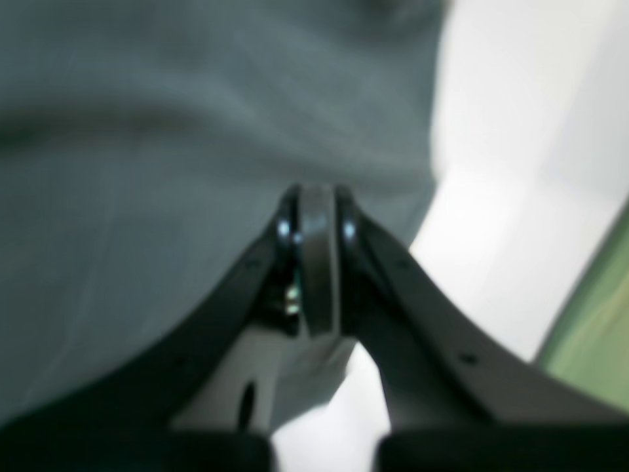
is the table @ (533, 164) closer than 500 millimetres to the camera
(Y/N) Y
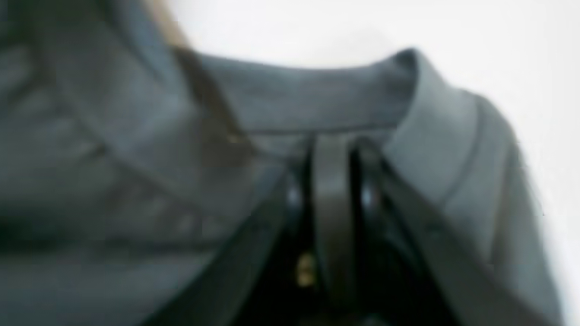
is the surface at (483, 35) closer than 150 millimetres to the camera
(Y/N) Y
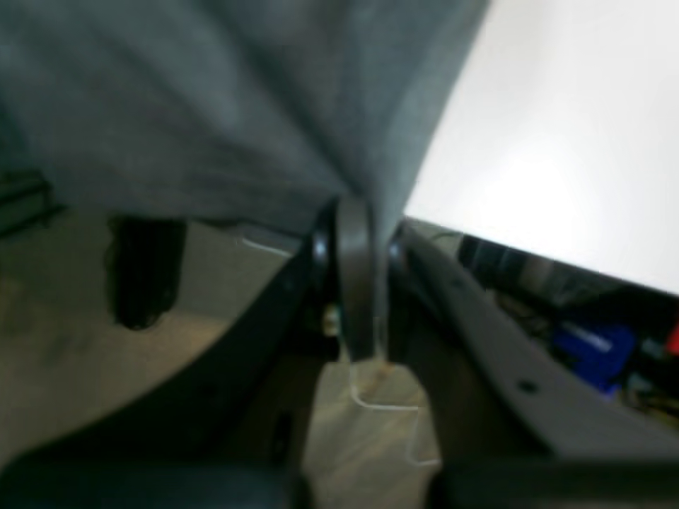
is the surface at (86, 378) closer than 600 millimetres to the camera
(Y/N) N
